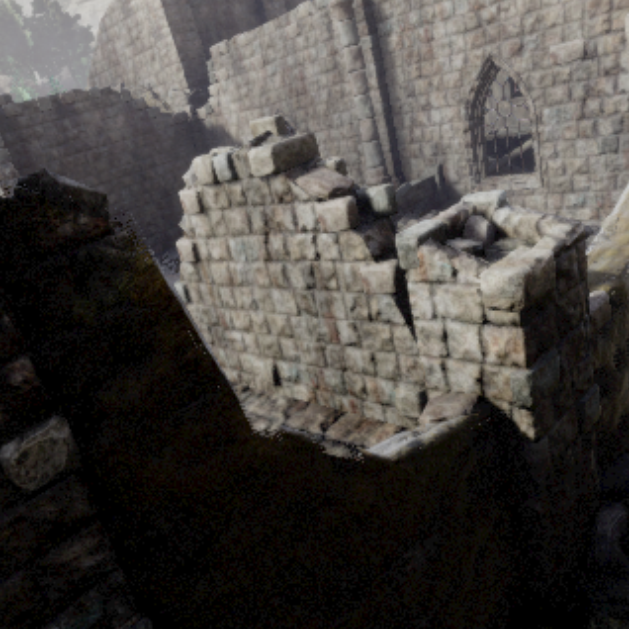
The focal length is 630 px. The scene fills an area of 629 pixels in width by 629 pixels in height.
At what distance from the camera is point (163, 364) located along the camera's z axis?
4.06 meters

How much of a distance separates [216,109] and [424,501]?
21636mm

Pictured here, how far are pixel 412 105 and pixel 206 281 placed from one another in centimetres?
1020

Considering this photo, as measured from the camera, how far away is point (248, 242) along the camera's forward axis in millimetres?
9478

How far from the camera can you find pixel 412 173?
62.9ft

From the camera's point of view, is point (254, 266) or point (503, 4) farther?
point (503, 4)

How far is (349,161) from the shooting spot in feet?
68.2

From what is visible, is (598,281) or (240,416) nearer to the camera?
(240,416)

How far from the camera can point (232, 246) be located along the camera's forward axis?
387 inches

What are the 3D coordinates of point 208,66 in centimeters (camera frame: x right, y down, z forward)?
(-402, -923, 2389)

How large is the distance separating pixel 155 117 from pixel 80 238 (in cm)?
2298

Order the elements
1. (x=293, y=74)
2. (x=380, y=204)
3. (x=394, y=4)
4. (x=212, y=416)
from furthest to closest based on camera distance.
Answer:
(x=293, y=74)
(x=394, y=4)
(x=380, y=204)
(x=212, y=416)

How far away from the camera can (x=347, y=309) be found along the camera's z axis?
8.48 metres

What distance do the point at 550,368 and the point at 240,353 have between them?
18.9 ft

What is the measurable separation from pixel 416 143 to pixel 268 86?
20.8 ft

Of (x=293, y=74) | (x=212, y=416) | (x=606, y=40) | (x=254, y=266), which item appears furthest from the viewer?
(x=293, y=74)

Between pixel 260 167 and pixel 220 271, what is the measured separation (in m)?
2.43

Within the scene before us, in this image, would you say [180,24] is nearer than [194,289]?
No

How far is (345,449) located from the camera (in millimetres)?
8420

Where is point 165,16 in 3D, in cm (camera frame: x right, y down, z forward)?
(-583, -1145, 2469)

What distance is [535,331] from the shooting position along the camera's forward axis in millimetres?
6366

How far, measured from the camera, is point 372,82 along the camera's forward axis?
1844cm

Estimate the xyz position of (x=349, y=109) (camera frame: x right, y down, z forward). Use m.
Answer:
(1.01, -6.30, 19.95)
